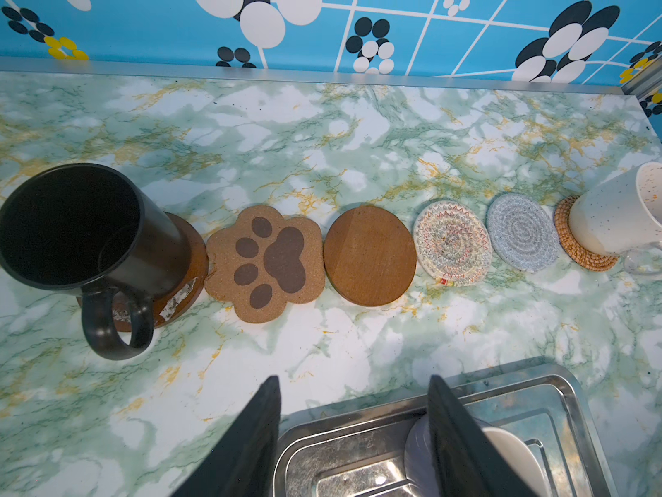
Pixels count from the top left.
the grey-blue coaster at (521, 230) lateral side vs the fingertips: Right.
the black mug lateral side vs the fingertips: Left.
the brown disc at (370, 249) lateral side vs the fingertips: Right.
